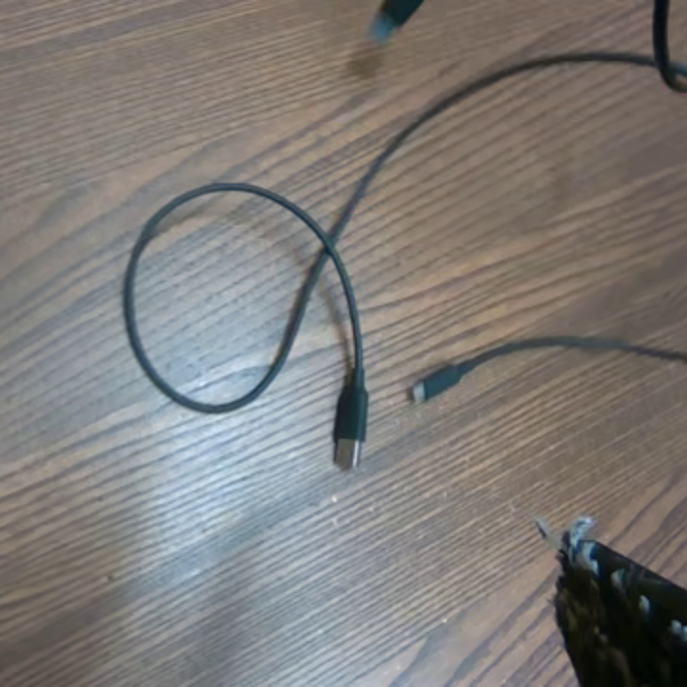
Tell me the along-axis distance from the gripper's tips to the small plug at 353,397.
20.8 cm.
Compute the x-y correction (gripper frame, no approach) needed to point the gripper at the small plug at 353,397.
Right by 4.6 cm / down by 9.5 cm.
